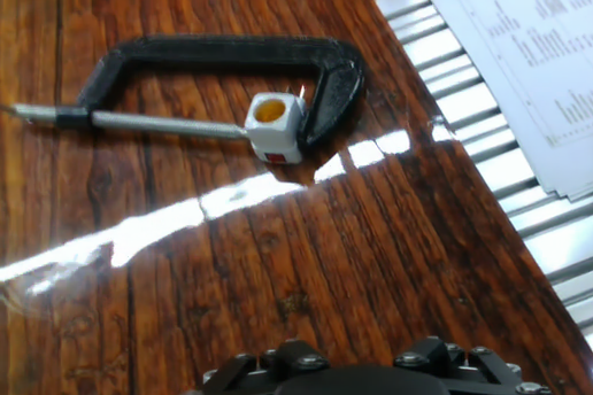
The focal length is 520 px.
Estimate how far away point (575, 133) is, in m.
0.44
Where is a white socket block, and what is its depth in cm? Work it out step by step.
Position in the image: (271, 136)
Opposite edges: (272, 162), (276, 93)
Apparent size = √((276 - 272)² + (162 - 93)²) = 69 px
Physical size ≈ 6.1 cm
Depth = focal length · physical size / apparent size = 520 · 6.1 / 69 = 46.0 cm
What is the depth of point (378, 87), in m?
0.50
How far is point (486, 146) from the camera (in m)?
0.45
